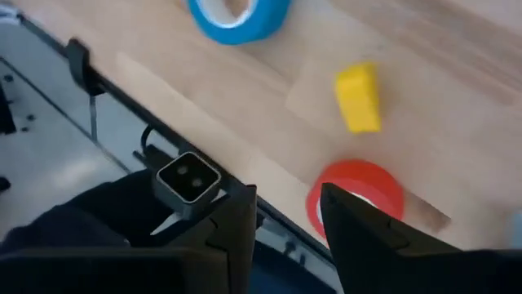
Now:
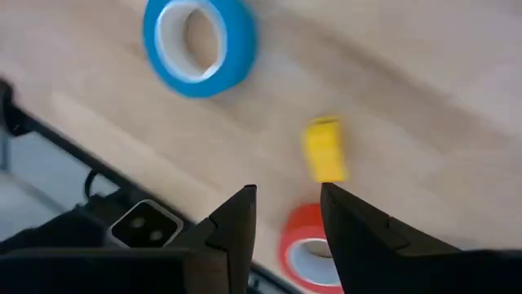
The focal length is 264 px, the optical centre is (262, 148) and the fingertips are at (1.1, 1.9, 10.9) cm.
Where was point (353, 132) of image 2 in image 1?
[392, 77]
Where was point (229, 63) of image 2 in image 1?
[263, 7]
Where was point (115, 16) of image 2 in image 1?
out of view
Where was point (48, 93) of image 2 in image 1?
[114, 52]
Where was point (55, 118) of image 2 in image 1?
[121, 78]
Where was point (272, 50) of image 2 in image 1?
out of view
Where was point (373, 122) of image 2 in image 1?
[415, 67]
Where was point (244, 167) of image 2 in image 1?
[279, 122]
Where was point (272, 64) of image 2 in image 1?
[308, 8]
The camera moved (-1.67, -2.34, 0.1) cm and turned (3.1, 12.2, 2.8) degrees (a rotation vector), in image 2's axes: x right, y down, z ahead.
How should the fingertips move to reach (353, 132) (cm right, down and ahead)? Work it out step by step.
Match in image 1: (392, 77)
Lens distortion: small
Corrected for the turn = (392, 77) rotated by (-3.1, -12.2, -2.8) degrees = (324, 92)
Disparity in y = 92 - 132 = -40 px
Pixels from centre = 92 - 148 = -56 px
Depth = (focal length * move down - pixels from centre * move ahead) / disparity = (264 * (-2.34) - (-56) * 0.1) / (-40) = (-617.76 - (-5.6)) / (-40) = -612.16 / (-40) = 15.3 cm
Right of the camera = (x - centre x) * depth / focal length = (353 - 262) * 15.3 / 264 = 5.3 cm
Down from the camera = (y - centre y) * depth / focal length = (132 - 148) * 15.3 / 264 = -0.9 cm
From the fingertips = (right, down, depth) - fingertips = (5.3, -0.9, 15.3) - (1.1, 1.9, 10.9) = (4.2, -2.8, 4.4) cm
Between the fingers? no
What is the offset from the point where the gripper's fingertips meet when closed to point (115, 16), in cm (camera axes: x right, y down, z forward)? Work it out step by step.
Match in image 1: out of view, so can't triangulate
Depth ~ 17.8 cm
Right of the camera = (x - centre x) * depth / focal length = (115 - 262) * 17.8 / 264 = -9.9 cm
Down from the camera = (y - centre y) * depth / focal length = (16 - 148) * 17.8 / 264 = -8.9 cm
From the fingertips = (right, down, depth) - fingertips = (-9.9, -8.9, 17.8) - (1.1, 1.9, 10.9) = (-11.0, -10.8, 6.9) cm
Between the fingers? no
